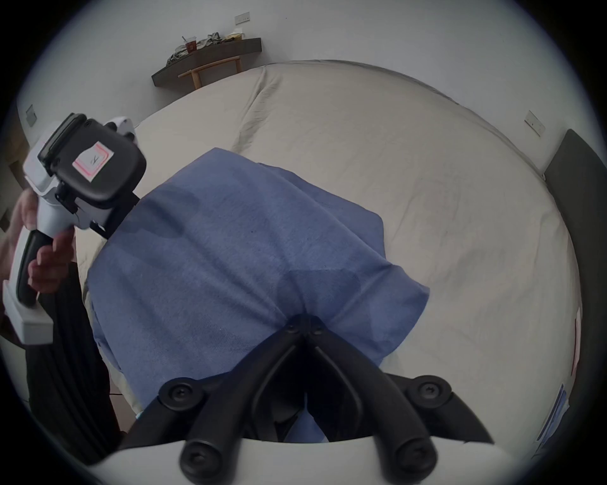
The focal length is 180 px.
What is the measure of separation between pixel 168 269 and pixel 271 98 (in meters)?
0.405

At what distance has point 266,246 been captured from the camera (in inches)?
5.06

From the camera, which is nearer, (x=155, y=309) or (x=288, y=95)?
(x=155, y=309)

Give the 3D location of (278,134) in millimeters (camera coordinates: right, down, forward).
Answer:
(-35, -154, 226)

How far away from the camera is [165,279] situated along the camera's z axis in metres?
0.115

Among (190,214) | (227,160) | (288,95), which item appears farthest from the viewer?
(288,95)

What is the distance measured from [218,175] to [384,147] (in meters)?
0.215

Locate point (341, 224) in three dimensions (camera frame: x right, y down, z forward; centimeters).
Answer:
(2.9, -1.4, 13.4)

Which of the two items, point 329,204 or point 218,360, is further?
point 329,204

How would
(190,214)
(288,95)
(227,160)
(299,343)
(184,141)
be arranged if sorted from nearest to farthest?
(299,343), (190,214), (227,160), (184,141), (288,95)

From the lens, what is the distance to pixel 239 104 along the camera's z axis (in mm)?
322

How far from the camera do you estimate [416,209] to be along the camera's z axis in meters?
0.160

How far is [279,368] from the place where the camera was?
64mm

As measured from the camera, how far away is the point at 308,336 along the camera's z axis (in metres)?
0.084

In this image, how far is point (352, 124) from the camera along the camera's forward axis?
24.4cm

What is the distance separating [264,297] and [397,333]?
0.096 meters

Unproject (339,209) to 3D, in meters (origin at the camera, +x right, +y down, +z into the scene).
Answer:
(0.030, -0.029, 0.149)

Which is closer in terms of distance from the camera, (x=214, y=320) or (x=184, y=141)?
(x=214, y=320)

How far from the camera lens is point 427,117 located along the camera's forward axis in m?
0.308

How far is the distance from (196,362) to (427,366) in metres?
0.170

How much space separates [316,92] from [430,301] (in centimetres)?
47.6

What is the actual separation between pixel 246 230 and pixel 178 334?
9.7 cm

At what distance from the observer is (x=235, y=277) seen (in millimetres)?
119
